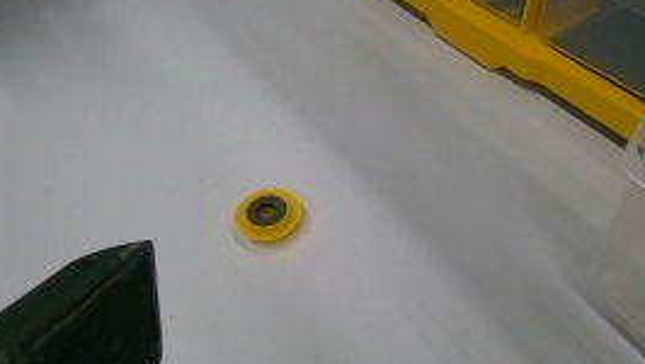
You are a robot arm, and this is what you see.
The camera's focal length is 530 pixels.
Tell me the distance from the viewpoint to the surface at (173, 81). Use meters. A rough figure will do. It's roughly 0.32 m from the lens.
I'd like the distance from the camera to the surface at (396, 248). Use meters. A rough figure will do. Looks like 0.22 m.
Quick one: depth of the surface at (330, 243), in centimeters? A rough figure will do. Roughly 23 cm.
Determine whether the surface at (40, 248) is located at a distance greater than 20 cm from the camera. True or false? true
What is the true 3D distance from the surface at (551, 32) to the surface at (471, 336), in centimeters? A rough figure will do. Roughly 17 cm.
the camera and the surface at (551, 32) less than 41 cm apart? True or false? true
